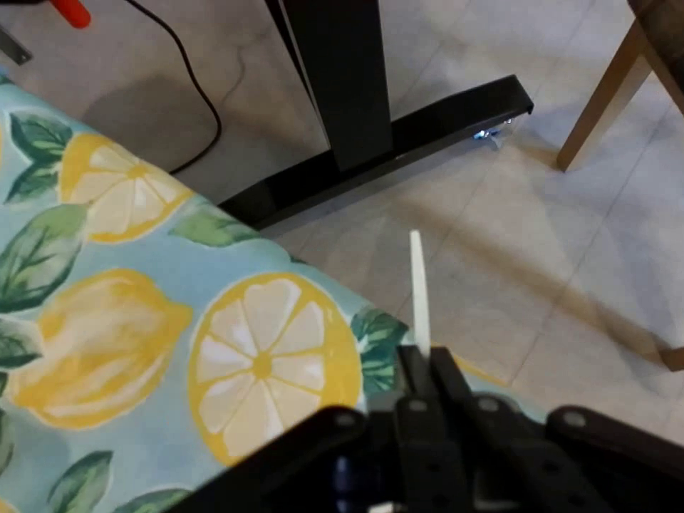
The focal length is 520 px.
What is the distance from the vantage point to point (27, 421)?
22.2 centimetres

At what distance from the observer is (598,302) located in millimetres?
901

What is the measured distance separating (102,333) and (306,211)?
789mm

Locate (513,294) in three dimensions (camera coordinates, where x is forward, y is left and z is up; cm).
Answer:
(92.3, -30.0, -6.7)

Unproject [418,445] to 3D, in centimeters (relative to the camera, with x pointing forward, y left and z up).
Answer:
(8.5, -1.2, -3.1)

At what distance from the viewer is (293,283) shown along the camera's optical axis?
211mm

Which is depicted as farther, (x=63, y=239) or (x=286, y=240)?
(x=286, y=240)

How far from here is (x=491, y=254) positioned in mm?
940

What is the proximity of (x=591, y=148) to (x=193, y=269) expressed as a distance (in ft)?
2.776

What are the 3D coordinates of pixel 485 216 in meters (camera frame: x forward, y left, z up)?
(0.954, -0.260, 0.073)

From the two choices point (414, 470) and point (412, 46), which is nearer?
point (414, 470)

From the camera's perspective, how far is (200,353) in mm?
211

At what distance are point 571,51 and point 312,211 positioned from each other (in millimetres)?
573

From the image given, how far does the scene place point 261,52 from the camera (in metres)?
1.097

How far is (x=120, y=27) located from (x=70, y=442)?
3.873ft

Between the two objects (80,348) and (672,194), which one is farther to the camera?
(672,194)

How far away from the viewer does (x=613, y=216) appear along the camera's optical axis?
3.030ft

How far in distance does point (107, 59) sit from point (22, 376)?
1107mm

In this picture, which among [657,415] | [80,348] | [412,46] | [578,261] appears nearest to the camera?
[657,415]

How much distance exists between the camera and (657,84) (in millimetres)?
955

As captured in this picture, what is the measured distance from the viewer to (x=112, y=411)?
21.3 centimetres

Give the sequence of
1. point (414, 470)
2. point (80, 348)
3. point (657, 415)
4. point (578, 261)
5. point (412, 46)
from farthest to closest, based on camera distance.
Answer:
point (412, 46)
point (578, 261)
point (80, 348)
point (657, 415)
point (414, 470)

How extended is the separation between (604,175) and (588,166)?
0.032m
